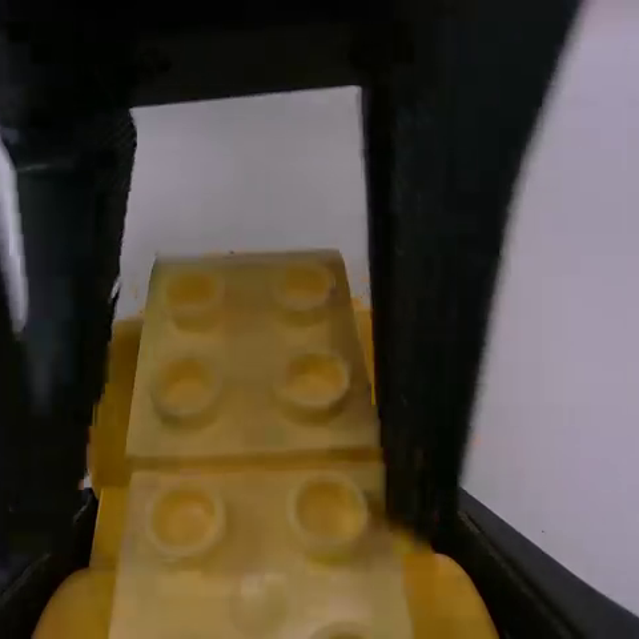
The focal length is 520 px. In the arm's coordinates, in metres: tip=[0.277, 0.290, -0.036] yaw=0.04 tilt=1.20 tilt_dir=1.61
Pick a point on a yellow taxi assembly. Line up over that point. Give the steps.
Yellow taxi assembly: at (253, 401)
Going straight down, the gripper lands at: (270, 517)
Offset right in the image ≈ -0.002 m
Offset up in the image ≈ 0.000 m
Image right, in the arm's axes = (cos(yaw), sin(yaw)) = (cos(0.04), sin(0.04)) = (0.999, 0.040)
Image up, in the arm's axes = (-sin(yaw), cos(yaw)) = (-0.040, 0.999)
Move = offset right * image right + offset up * image up = -0.002 * (0.999, 0.040) + 0.000 * (-0.040, 0.999) = (-0.002, 0.000) m
Target = tip + move = (0.277, 0.290) + (-0.002, 0.000) = (0.275, 0.290) m
Length of the move = sqrt((-0.002)^2 + 0.000^2) = 0.002 m
Lined up to begin with (within 0.02 m)? 0.002 < 0.02, so yes
